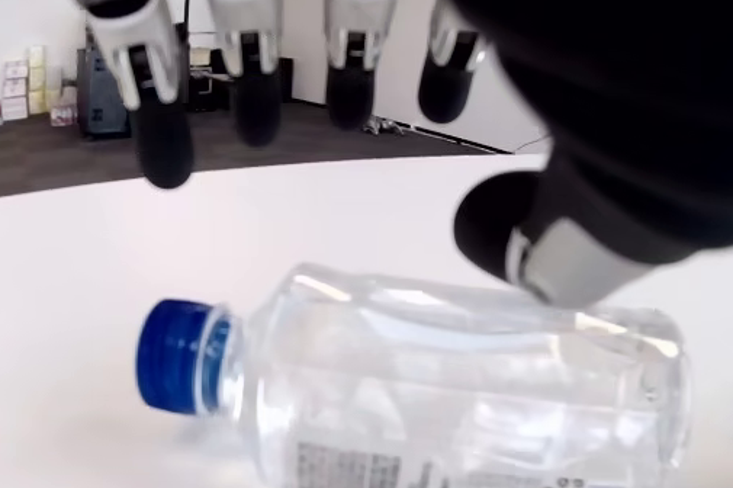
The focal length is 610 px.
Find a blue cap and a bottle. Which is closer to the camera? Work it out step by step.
Blue cap: at (170, 350), depth ≈ 14.5 cm
Bottle: at (414, 397), depth ≈ 12.3 cm
Comparison: 12.3 < 14.5
Closer: bottle
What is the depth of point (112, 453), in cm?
16.5
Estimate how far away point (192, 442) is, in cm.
17.4
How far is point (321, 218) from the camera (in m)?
0.393
